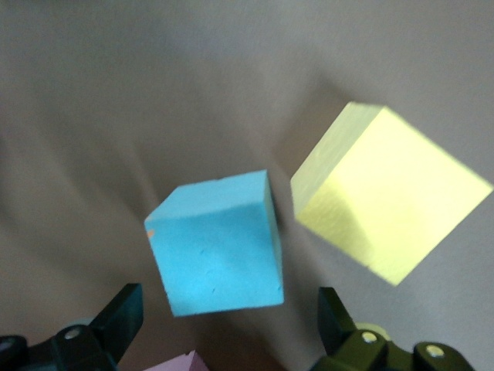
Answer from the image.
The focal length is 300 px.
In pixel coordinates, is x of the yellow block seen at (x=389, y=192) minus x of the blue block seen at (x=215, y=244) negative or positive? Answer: positive
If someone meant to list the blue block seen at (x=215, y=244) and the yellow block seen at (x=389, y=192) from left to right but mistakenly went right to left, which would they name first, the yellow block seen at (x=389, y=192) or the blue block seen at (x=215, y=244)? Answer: the yellow block
